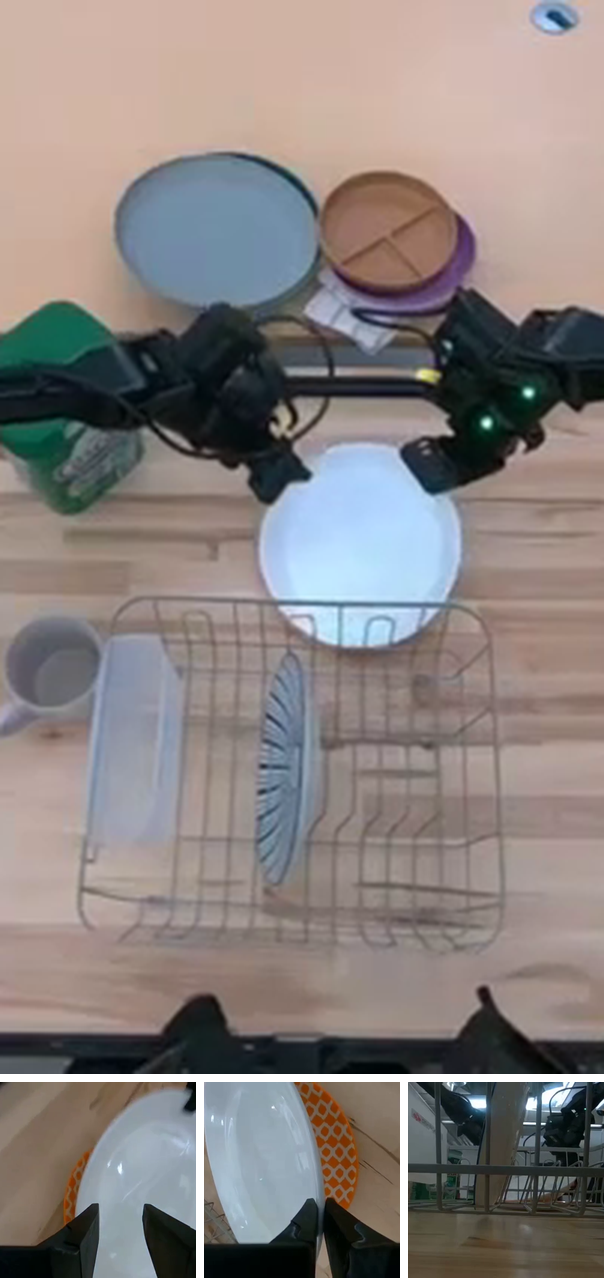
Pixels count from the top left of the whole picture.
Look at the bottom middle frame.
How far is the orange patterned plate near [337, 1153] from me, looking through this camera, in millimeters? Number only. 194
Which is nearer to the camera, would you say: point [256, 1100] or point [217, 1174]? point [256, 1100]
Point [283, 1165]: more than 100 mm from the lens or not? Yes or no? yes
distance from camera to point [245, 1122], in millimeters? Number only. 176
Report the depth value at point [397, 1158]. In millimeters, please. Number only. 185
